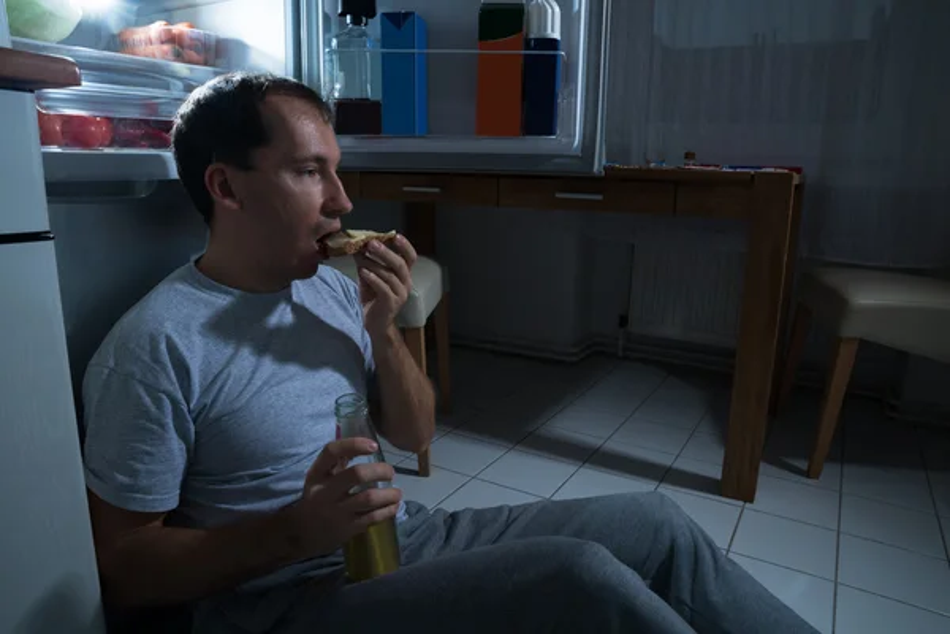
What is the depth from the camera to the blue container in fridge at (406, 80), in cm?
152.5
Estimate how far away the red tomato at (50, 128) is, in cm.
79.4
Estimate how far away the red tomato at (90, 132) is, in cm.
83.2
